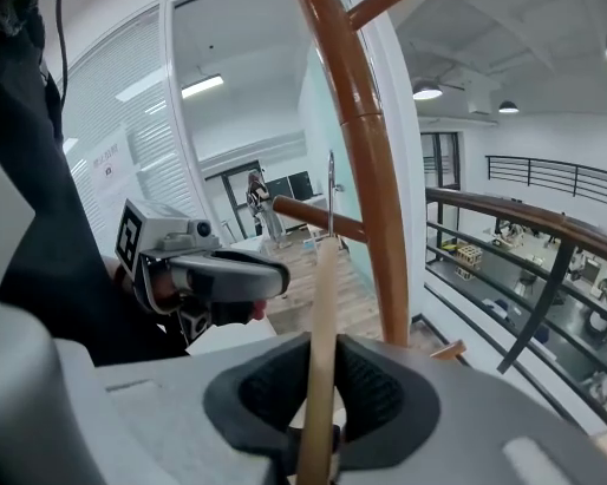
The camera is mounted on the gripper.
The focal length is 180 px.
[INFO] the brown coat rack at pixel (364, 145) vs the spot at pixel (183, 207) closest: the brown coat rack at pixel (364, 145)
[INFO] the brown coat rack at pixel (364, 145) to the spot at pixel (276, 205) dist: 0.3 feet
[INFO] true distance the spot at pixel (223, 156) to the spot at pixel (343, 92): 12.5 feet
